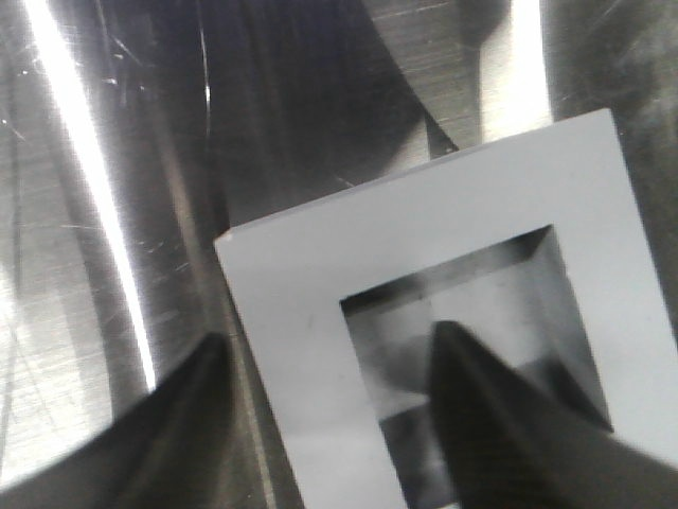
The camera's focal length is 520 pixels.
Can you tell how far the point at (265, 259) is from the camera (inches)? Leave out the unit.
4.2

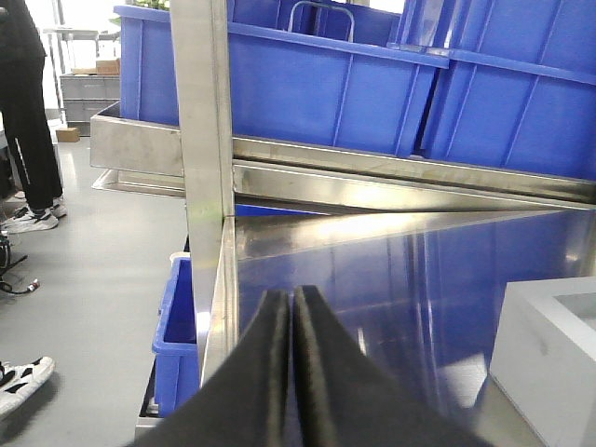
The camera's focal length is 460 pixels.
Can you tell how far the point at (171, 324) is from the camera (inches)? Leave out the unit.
35.7

